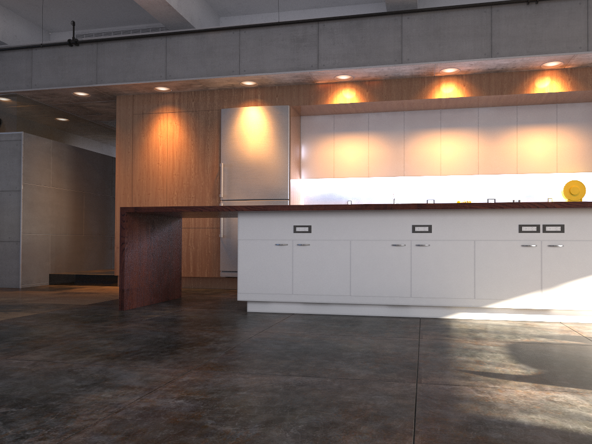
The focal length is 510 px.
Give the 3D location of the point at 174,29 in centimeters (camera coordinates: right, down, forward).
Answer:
(-191, -271, 683)

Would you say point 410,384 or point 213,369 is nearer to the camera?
point 410,384

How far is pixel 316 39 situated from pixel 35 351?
4.73 meters

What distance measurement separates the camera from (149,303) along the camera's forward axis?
5174mm

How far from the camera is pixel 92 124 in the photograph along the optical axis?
29.0 feet

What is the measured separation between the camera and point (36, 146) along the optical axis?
23.9ft

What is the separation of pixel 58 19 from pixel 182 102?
8.28 ft

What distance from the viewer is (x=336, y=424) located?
5.88ft

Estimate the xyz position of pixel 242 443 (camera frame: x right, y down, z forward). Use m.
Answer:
(-0.24, 0.67, 1.62)

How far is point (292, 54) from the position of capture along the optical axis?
6260 millimetres

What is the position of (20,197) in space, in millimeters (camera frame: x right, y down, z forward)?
(-4073, -490, 7013)

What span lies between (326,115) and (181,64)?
2.05 m

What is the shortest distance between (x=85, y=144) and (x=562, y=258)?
7623mm

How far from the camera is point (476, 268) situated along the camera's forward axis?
4223mm

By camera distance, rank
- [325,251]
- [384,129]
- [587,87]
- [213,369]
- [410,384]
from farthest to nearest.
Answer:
1. [384,129]
2. [587,87]
3. [325,251]
4. [213,369]
5. [410,384]

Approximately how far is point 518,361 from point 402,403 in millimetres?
1049

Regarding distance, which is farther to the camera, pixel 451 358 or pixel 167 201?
pixel 167 201

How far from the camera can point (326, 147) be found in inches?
284

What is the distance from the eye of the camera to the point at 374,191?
7297mm

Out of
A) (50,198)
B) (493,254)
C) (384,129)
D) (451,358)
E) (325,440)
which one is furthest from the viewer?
(50,198)

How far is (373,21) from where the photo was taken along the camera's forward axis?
19.9 feet

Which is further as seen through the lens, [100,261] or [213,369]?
[100,261]

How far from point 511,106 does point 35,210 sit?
22.0ft
